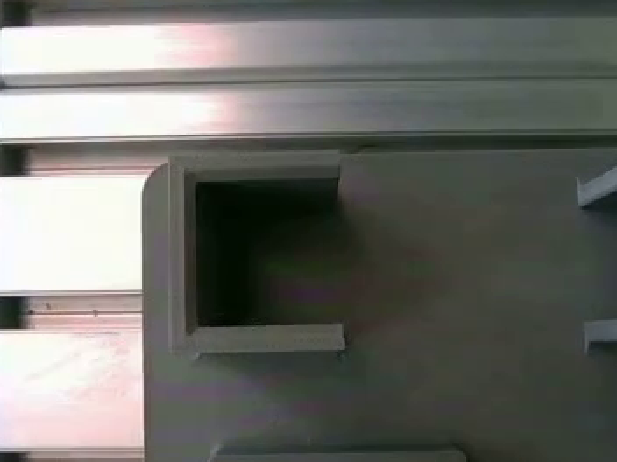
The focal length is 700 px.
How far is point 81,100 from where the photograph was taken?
184mm

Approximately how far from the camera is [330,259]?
17.1 cm

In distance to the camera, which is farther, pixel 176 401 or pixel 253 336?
pixel 176 401

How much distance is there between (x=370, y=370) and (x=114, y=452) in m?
0.07

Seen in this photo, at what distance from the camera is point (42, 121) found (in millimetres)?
184

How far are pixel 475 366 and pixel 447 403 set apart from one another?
11 mm

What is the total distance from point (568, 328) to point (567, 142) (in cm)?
4.9

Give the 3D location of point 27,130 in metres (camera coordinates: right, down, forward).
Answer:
(-0.074, -0.026, 0.183)

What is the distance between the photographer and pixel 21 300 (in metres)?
0.18

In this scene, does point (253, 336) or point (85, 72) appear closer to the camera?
point (253, 336)

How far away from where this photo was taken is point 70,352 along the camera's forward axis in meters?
0.17

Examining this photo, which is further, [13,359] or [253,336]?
[13,359]

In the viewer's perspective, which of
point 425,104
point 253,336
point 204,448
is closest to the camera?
point 253,336

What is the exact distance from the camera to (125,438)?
0.17 meters

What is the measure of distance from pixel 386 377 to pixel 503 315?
0.106 ft

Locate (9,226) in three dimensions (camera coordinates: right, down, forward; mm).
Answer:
(-78, -1, 179)

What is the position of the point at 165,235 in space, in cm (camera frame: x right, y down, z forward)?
(-3.5, 0.1, 17.2)

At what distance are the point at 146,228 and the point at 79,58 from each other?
0.05 m

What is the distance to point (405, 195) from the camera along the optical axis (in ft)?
0.57

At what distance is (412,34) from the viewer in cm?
18.7

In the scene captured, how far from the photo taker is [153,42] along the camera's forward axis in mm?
187

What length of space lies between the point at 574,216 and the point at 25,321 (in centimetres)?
14.2

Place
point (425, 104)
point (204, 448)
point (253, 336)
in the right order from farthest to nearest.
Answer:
point (425, 104)
point (204, 448)
point (253, 336)
